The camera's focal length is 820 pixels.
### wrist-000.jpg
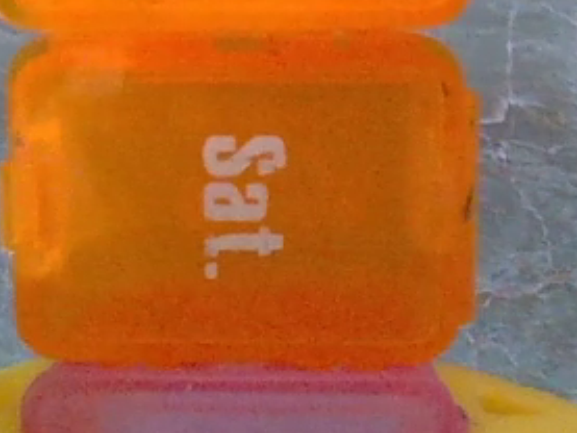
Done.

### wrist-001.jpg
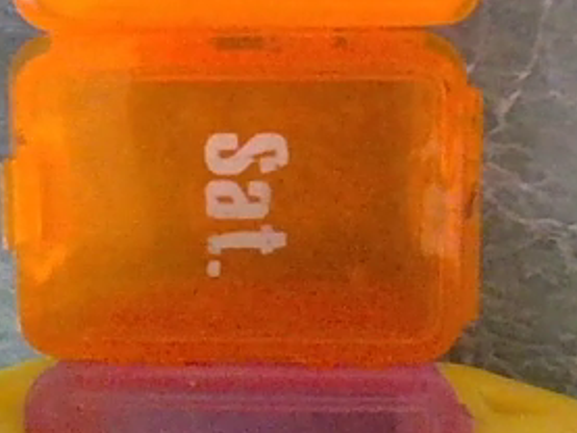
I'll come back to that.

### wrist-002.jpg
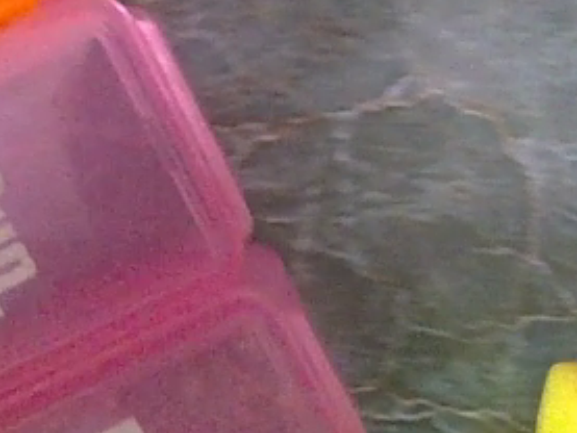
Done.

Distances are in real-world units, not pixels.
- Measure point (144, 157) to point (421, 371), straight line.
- 4cm
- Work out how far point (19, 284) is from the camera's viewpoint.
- It's about 7cm away.
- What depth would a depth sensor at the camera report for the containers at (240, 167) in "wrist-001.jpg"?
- Its depth is about 7cm.
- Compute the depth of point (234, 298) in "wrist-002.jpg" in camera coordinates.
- Maybe 8cm.
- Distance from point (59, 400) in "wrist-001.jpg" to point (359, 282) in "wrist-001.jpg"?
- About 3cm apart.
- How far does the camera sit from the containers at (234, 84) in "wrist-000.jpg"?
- It's roughly 7cm from the lens.
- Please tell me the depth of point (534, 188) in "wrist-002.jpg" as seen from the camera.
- Roughly 9cm from the viewpoint.
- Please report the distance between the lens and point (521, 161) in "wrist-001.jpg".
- Point (521, 161) in "wrist-001.jpg" sits about 9cm away.
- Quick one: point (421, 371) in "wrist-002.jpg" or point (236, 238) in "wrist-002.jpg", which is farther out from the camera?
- That's point (421, 371) in "wrist-002.jpg".
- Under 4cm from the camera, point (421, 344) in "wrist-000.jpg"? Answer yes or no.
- no
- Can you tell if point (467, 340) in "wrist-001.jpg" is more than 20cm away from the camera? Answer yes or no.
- no
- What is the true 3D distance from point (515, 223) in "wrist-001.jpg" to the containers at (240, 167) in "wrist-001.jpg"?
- The distance is about 4cm.
